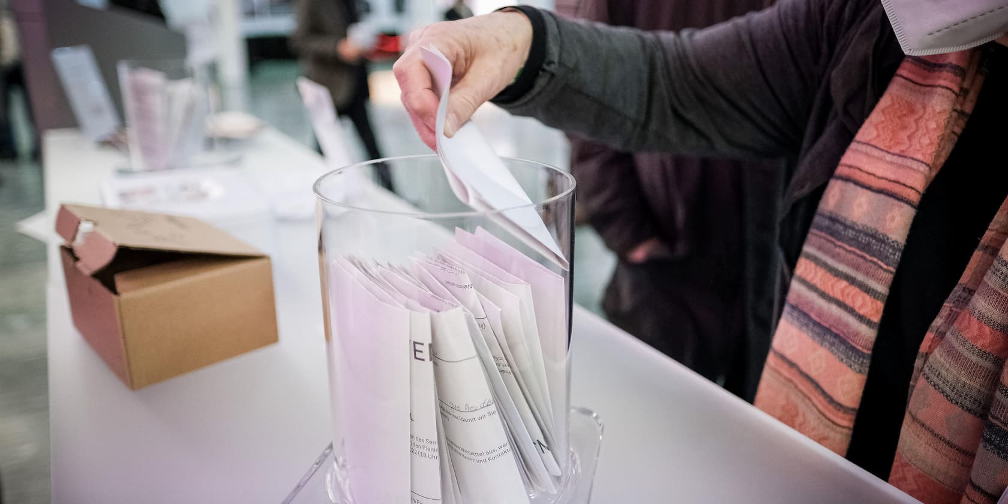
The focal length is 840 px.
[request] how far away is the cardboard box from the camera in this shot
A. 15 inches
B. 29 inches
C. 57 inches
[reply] B
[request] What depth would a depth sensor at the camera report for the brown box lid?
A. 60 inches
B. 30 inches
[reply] B
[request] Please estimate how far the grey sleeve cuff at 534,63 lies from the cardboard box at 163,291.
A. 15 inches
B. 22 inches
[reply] A
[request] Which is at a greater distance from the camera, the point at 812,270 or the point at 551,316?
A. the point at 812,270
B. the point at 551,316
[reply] A
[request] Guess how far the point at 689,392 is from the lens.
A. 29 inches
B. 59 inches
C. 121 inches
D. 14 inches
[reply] A
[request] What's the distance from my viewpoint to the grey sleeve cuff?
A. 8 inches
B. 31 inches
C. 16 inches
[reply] B
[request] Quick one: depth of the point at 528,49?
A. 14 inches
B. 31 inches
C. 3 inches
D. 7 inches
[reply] B
